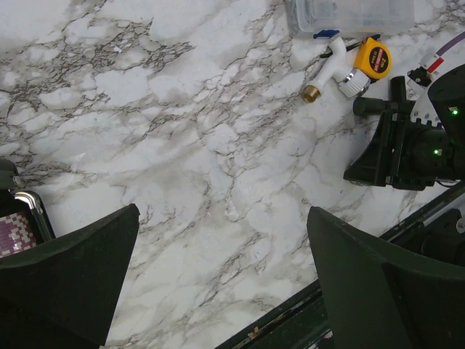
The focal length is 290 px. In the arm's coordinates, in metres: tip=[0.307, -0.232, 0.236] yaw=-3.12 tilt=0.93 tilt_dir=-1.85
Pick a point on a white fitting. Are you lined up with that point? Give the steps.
White fitting: at (330, 67)
Spot straight below the gripper: (163, 192)
Error right in the picture ≈ 0.230 m
Error up in the picture ≈ 0.176 m
Picture right, in the arm's axes = (cos(yaw), sin(yaw)) = (cos(-3.12), sin(-3.12)) = (-1.000, -0.022)
Picture up, in the arm's axes = (-sin(yaw), cos(yaw)) = (0.022, -1.000)
Move = error right × picture right + error up × picture up = 0.230 × (-1.000, -0.022) + 0.176 × (0.022, -1.000) = (-0.226, -0.181) m
Goal = tip + move = (0.307, -0.232) + (-0.226, -0.181) = (0.081, -0.413) m
Length of the move = √((-0.226)² + (-0.181)²) = 0.290 m
Lined up (within 0.02 m)? 0.290 ≥ 0.02, so no
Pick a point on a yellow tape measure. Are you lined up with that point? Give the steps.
Yellow tape measure: at (372, 58)
Spot straight below the gripper: (163, 192)
Error right in the picture ≈ 0.309 m
Error up in the picture ≈ 0.201 m
Picture right, in the arm's axes = (cos(yaw), sin(yaw)) = (cos(-3.12), sin(-3.12)) = (-1.000, -0.022)
Picture up, in the arm's axes = (-sin(yaw), cos(yaw)) = (0.022, -1.000)
Move = error right × picture right + error up × picture up = 0.309 × (-1.000, -0.022) + 0.201 × (0.022, -1.000) = (-0.305, -0.208) m
Goal = tip + move = (0.307, -0.232) + (-0.305, -0.208) = (0.002, -0.440) m
Length of the move = √((-0.305)² + (-0.208)²) = 0.369 m
Lined up (within 0.02 m)? 0.369 ≥ 0.02, so no
